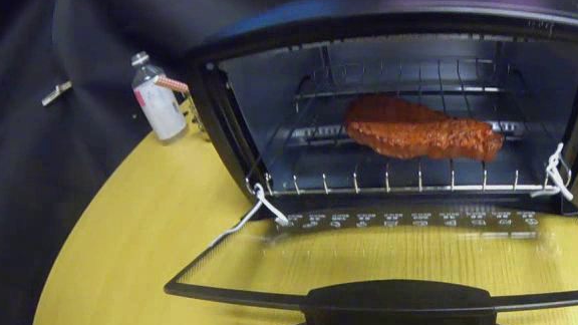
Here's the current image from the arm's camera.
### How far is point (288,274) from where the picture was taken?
About 10.0 inches from the camera.

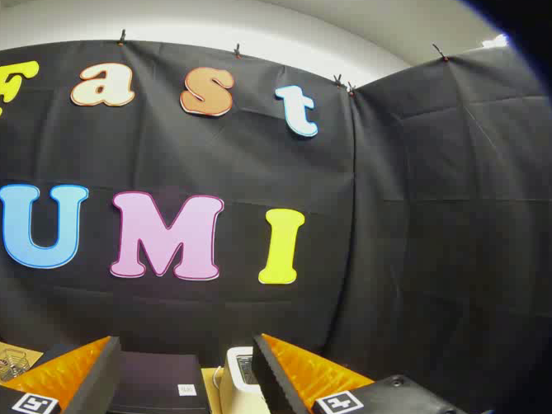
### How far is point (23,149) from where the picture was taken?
About 24.1 inches from the camera.

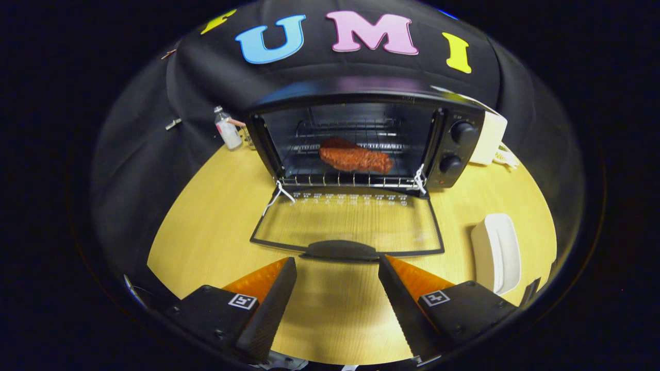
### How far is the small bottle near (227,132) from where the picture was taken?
About 16.5 inches from the camera.

